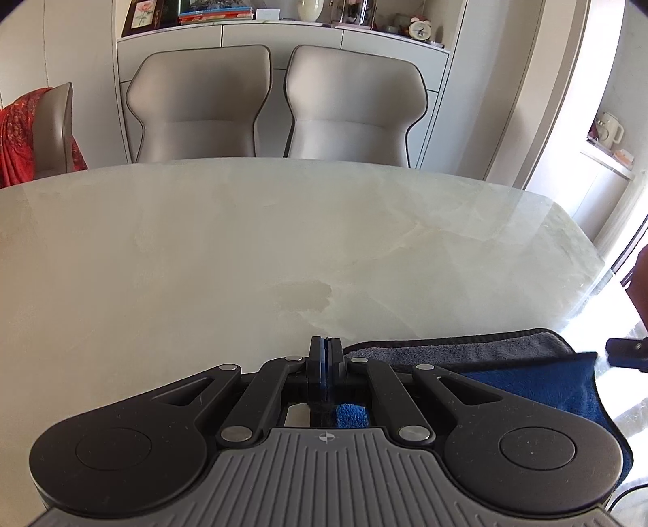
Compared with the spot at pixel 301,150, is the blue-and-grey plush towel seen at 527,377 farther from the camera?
No.

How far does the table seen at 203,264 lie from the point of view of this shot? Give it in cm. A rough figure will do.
Approximately 27 cm.

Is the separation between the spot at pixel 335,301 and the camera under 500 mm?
Yes.

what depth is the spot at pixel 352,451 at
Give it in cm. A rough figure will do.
Approximately 6 cm.

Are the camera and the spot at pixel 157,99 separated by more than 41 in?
No.

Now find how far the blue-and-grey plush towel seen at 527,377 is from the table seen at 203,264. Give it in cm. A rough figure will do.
Approximately 31 cm.

